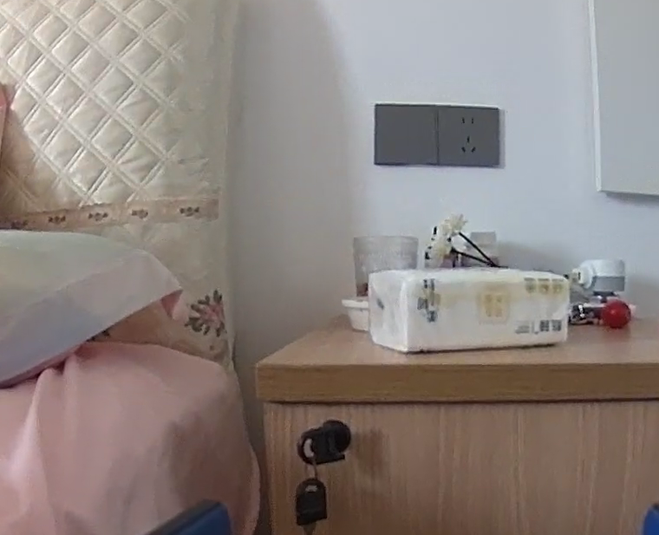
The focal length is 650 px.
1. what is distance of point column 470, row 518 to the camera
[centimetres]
41.0
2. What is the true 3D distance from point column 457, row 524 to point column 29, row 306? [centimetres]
35.5
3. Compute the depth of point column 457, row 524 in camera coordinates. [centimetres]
41.1
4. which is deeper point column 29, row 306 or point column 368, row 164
point column 368, row 164
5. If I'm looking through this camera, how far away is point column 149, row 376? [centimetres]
53.9
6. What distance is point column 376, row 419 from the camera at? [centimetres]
41.9
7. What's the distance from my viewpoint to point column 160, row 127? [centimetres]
74.7
